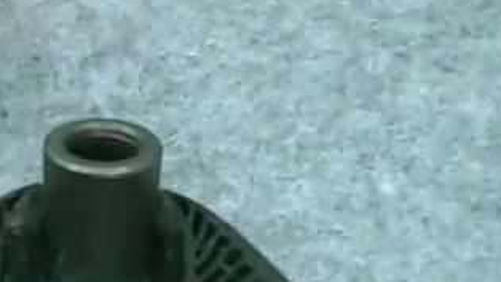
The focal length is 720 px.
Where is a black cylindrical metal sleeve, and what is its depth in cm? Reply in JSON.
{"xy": [99, 196], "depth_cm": 10.2}
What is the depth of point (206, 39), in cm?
18.4
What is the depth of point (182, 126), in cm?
18.0
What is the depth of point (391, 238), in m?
0.165
